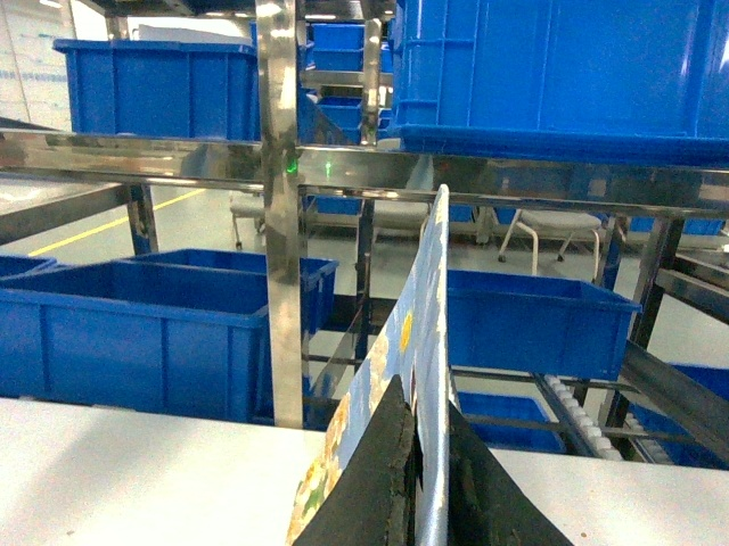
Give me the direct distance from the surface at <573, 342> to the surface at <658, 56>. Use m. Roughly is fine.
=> 0.66
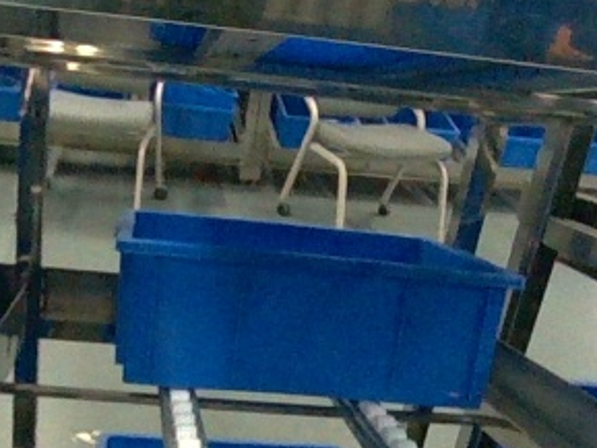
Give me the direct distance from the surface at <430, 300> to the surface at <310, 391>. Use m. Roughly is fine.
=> 0.17
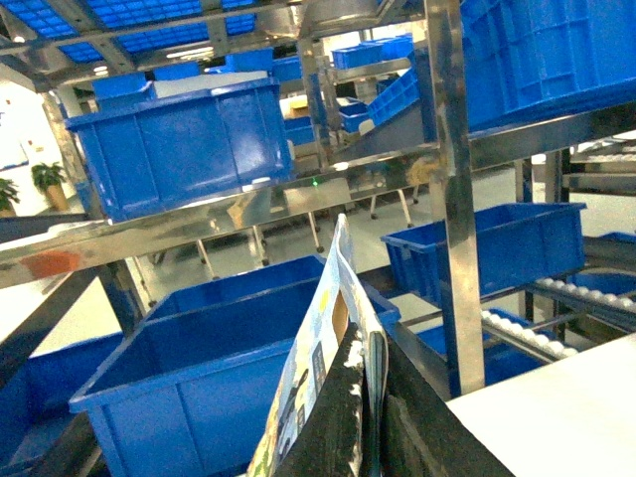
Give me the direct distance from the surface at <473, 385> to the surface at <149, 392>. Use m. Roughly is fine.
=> 0.45
